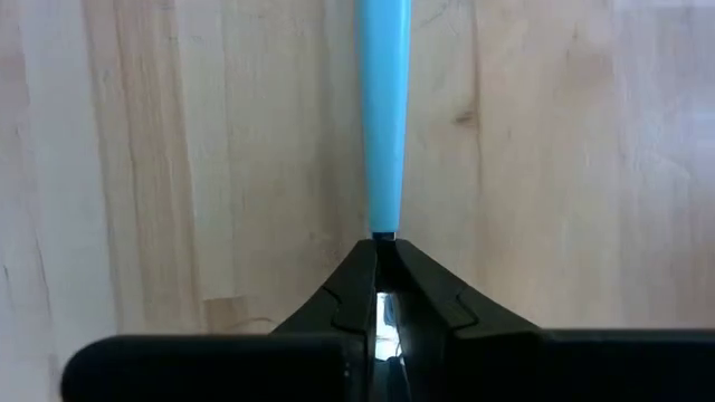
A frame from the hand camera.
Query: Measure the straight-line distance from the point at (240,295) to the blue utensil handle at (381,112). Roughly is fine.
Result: ~3 in
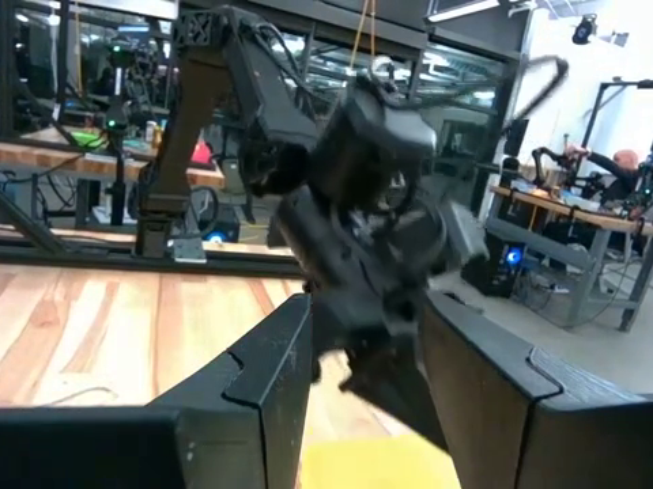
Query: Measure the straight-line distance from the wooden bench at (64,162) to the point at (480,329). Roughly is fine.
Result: ~68 in
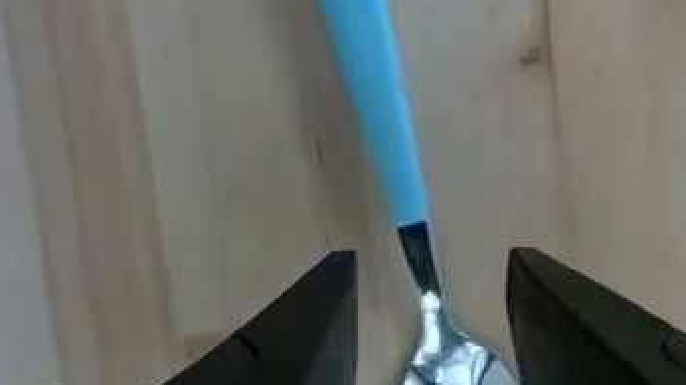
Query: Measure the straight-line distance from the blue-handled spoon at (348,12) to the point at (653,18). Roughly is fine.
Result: ~3 in
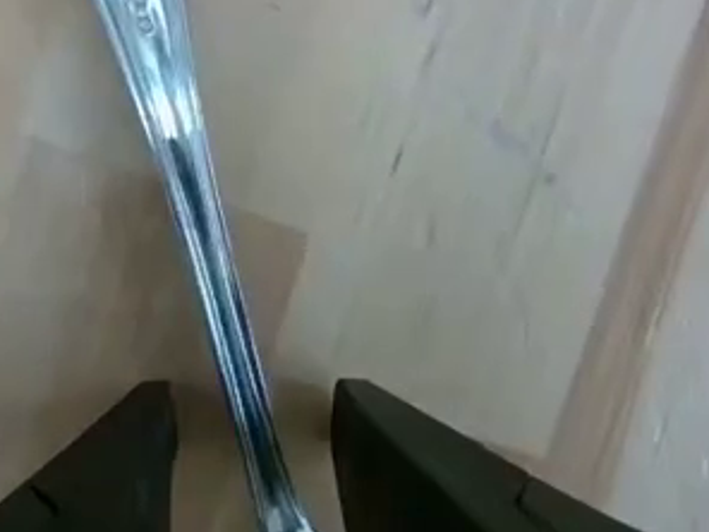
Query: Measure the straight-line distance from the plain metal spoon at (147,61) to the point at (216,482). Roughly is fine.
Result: ~2 in
